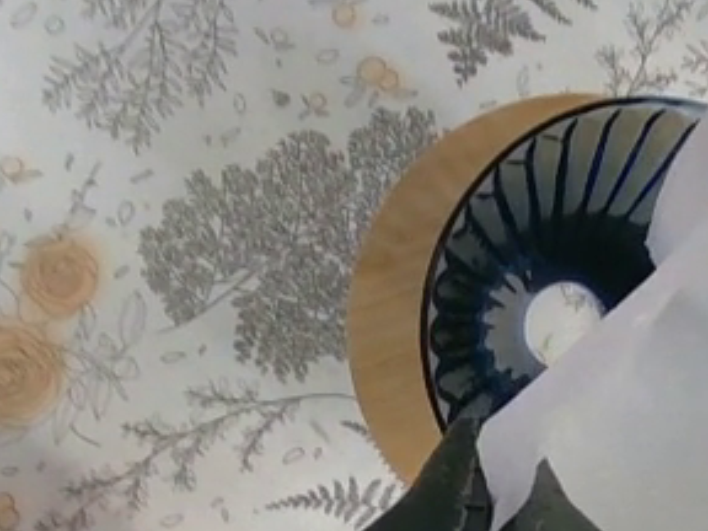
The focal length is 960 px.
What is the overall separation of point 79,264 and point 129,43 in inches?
3.38

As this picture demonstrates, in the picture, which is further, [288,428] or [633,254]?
[288,428]

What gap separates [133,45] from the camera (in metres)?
0.384

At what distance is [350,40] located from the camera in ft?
1.268

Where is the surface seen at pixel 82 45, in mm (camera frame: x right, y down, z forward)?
(-100, -82, 384)

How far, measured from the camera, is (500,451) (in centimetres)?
12.4

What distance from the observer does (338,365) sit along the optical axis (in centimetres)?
38.0

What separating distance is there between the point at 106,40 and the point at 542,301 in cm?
21.4

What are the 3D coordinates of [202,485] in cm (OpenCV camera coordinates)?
(-5.7, 8.5, 37.7)

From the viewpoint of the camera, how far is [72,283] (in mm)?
380

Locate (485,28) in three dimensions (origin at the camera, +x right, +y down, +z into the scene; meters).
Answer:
(0.054, -0.095, 0.388)

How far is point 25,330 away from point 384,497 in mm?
149

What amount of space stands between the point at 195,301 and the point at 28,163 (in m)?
0.079

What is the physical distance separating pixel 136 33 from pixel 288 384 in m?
0.146

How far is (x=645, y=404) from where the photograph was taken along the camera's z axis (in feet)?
0.467

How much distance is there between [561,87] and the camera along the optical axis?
0.388 metres

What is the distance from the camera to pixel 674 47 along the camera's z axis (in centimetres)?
39.0

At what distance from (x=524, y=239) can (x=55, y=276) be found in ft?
0.703

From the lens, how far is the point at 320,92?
38.5cm

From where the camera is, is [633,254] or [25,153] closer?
[633,254]
